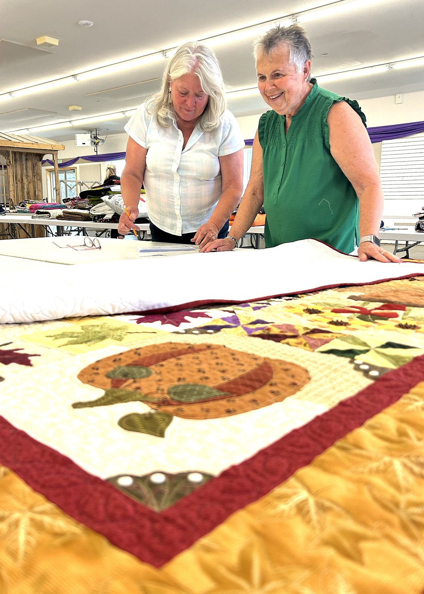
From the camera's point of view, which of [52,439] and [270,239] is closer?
[52,439]

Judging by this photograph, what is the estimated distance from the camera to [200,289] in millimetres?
946

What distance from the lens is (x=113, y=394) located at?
0.48m

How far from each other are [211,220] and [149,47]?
591 centimetres

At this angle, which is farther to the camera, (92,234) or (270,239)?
(92,234)

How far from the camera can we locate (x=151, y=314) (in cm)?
87

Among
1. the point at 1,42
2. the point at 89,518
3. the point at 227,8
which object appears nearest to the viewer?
the point at 89,518

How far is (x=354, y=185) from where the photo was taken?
1.50 meters

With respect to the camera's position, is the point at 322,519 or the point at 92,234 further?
the point at 92,234

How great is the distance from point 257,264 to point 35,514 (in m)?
0.92

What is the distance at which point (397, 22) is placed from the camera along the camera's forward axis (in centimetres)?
572

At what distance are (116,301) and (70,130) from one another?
13.9 m

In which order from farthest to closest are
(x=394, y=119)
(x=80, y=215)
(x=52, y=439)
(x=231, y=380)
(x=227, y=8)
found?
(x=394, y=119) > (x=227, y=8) > (x=80, y=215) > (x=231, y=380) > (x=52, y=439)

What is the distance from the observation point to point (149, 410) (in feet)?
1.46

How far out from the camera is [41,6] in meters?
5.45

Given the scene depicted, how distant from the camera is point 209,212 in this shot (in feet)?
6.34

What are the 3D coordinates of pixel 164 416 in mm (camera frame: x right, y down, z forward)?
(-40, 103, 430)

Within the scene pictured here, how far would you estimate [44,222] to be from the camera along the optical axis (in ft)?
12.9

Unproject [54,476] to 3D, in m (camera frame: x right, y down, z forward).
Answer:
(-0.11, 0.12, 0.34)

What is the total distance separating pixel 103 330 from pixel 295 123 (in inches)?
43.5

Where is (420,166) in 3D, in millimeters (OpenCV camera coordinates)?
(3784, -2366, 9163)

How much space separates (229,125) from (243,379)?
146cm

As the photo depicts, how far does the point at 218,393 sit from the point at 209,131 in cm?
146
